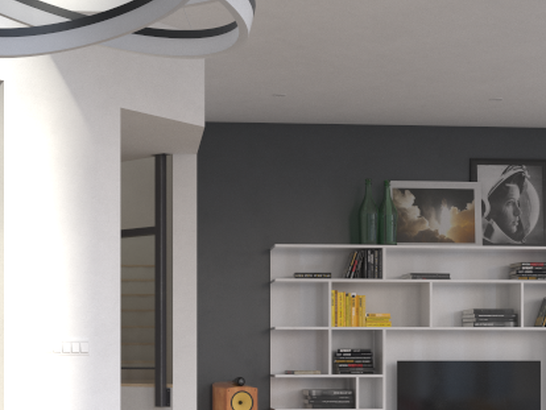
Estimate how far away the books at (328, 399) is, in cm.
870.9
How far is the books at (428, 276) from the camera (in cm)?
875.0
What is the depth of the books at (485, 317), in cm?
881.2
